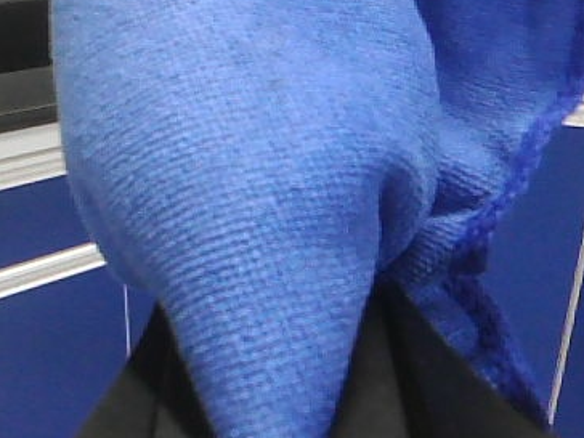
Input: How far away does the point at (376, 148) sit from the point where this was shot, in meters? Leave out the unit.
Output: 0.100
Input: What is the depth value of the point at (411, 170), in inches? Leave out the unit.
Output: 4.2
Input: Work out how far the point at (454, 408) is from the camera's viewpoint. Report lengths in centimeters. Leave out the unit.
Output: 8.5
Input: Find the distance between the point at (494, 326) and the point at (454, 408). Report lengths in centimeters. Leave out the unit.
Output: 5.7
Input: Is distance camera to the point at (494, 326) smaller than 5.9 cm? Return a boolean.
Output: False
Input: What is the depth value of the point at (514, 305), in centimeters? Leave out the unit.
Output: 134.9
